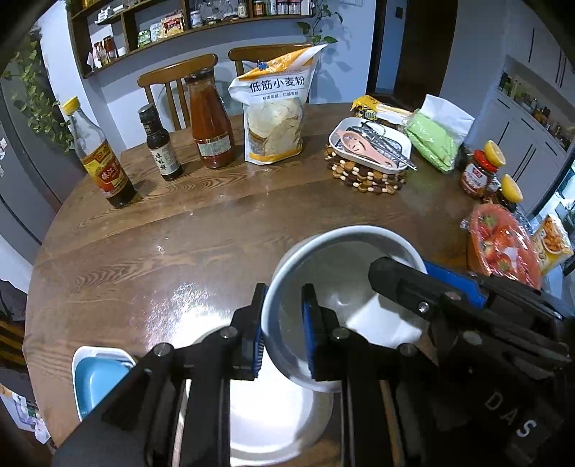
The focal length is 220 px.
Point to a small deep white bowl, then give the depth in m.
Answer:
(341, 280), 0.123 m

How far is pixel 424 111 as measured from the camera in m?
0.347

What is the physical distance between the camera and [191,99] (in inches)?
10.98

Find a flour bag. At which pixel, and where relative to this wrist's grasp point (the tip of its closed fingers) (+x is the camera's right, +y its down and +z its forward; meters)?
(274, 118), offset (-0.022, -0.222, 0.190)

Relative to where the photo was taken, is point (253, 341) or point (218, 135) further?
point (218, 135)

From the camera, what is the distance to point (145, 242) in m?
0.299

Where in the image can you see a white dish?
[97, 377]

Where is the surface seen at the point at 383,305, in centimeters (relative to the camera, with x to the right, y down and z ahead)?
(5.5, 4.1, 11.4)

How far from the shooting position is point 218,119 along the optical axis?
12.49 inches

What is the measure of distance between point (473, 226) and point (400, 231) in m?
0.117

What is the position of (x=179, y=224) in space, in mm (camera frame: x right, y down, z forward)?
(-171, -16, 317)

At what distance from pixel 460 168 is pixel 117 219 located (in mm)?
766

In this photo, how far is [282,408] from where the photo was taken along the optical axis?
17.9cm

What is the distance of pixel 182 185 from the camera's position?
14.54 inches

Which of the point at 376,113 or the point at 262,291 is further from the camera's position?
the point at 376,113

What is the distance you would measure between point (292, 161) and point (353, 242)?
1.049ft

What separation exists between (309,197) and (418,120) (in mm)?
298

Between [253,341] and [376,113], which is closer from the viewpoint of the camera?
[253,341]

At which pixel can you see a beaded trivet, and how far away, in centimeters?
[364, 178], 33.9 centimeters

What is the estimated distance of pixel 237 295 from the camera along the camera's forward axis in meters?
0.254

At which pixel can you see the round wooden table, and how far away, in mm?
[179,244], 297 mm

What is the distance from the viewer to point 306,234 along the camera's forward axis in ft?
0.994

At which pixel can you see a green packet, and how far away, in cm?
[431,144], 35.6 cm
